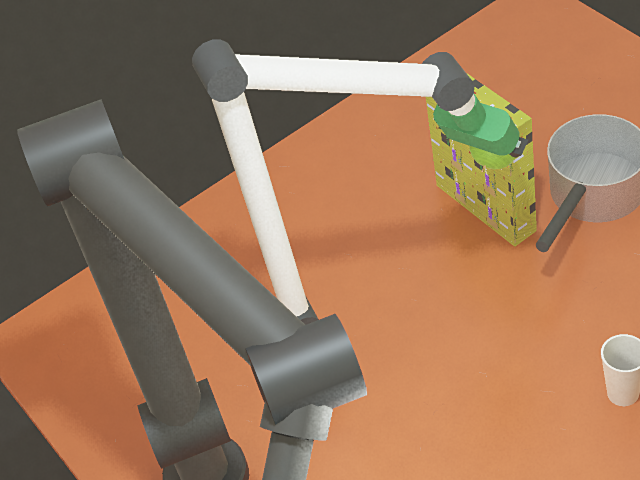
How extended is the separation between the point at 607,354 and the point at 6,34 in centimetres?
279.2

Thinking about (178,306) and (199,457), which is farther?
(178,306)

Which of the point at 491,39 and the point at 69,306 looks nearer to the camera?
the point at 69,306

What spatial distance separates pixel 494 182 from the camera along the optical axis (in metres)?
2.182

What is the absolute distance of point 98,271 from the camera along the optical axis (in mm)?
1698

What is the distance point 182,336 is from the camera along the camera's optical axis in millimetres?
2240

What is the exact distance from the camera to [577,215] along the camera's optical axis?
7.442 feet

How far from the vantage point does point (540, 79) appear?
2515mm

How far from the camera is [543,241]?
6.867 ft

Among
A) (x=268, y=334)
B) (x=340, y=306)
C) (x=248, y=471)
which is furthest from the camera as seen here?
(x=340, y=306)

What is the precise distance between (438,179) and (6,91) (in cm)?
208.7

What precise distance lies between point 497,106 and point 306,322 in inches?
18.08

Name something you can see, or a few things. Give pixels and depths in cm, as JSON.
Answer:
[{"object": "pot", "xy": [592, 162], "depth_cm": 235.1}]

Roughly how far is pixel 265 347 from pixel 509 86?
121.3cm

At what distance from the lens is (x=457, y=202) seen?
2.343m

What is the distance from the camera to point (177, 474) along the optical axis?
79.55 inches

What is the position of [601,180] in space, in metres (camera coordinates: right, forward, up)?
(0.495, 2.320, 0.105)

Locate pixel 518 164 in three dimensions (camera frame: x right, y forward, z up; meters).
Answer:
(0.319, 2.120, 0.121)
